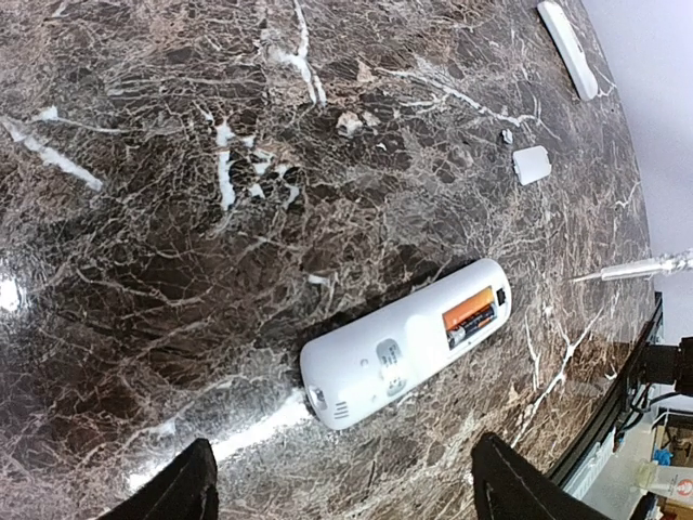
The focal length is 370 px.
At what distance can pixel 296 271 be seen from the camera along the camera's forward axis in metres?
0.165

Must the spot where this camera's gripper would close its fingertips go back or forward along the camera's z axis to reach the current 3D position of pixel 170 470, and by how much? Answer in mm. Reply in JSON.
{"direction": "back", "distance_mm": 21}

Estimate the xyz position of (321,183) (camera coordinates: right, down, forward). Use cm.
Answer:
(-0.8, -3.7, 17.4)

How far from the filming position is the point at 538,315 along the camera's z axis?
26.8cm

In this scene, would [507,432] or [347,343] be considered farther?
[507,432]

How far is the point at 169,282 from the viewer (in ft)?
0.451

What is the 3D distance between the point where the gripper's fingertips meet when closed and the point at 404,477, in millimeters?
130

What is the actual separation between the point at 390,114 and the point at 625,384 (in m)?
0.492

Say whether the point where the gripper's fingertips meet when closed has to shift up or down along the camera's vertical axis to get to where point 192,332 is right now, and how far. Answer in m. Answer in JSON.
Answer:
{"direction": "up", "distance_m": 0.025}

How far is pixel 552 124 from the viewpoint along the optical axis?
12.00 inches

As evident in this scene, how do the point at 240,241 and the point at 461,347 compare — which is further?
the point at 461,347

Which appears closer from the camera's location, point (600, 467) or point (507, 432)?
point (507, 432)

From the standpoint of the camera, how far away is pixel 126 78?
12.8cm

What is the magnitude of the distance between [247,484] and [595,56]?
26.80 inches

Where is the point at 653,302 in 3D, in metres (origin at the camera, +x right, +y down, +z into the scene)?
(0.575, 0.076, 0.503)

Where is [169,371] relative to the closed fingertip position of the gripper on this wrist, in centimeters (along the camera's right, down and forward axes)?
(-7.0, -1.0, 4.3)

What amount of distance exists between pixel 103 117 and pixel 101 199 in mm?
35

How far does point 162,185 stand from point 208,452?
0.336 ft

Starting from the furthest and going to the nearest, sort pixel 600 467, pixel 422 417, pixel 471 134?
pixel 600 467
pixel 471 134
pixel 422 417

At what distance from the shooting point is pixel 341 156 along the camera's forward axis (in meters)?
0.180

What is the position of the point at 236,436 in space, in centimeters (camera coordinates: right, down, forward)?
(-4.4, 7.7, 14.7)

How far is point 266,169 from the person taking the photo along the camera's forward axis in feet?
0.526

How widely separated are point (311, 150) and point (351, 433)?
14.2cm

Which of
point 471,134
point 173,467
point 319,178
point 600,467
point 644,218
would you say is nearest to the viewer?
point 173,467

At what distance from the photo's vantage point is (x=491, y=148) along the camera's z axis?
24.4cm

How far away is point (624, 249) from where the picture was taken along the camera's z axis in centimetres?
40.3

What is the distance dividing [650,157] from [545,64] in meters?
0.386
